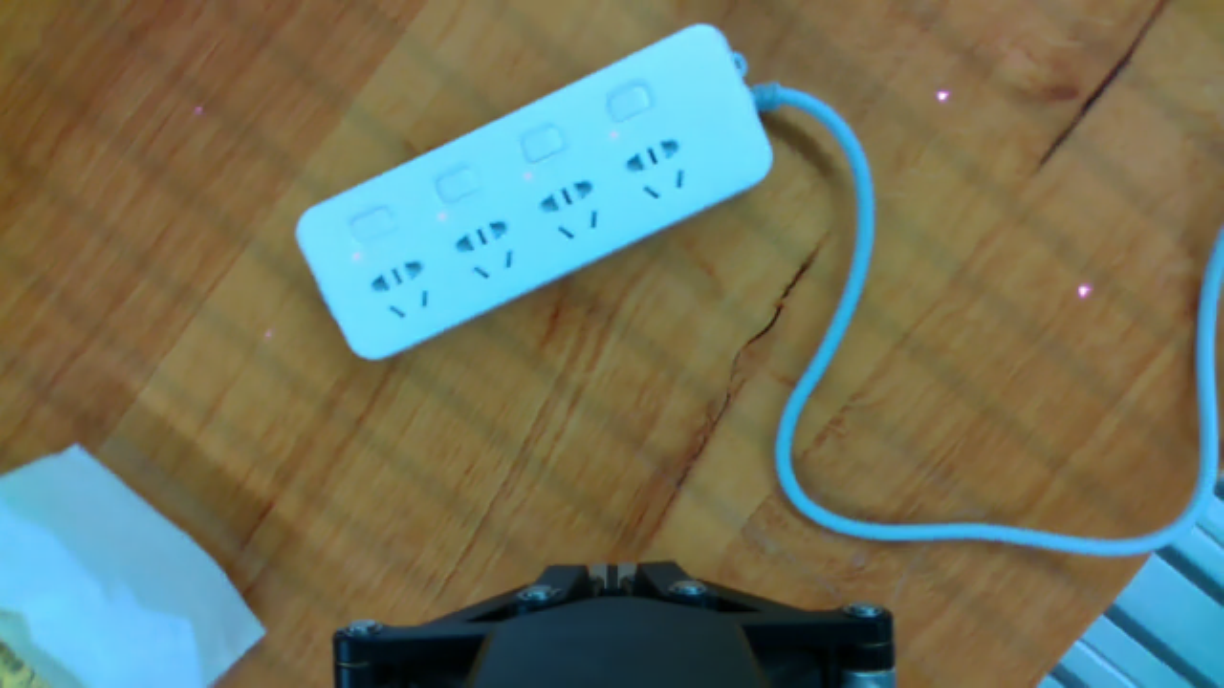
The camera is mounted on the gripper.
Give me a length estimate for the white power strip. A ruler laid along the white power strip would read about 214 mm.
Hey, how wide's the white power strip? To fit around the white power strip, the fingers should spread 74 mm.
